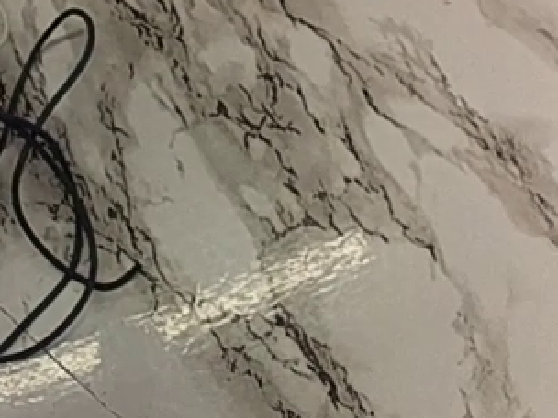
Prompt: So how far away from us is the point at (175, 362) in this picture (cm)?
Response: 16.7 cm

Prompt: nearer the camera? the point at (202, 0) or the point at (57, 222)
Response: The point at (57, 222)

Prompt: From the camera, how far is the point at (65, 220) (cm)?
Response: 16.8 cm

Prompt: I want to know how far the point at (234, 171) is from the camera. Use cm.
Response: 18.3 cm

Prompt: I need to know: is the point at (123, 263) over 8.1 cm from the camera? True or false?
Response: True

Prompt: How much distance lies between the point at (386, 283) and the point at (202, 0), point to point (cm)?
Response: 10.4 cm

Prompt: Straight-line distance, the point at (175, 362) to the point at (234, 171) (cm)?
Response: 5.7 cm

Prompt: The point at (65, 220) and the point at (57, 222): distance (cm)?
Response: 0.2 cm

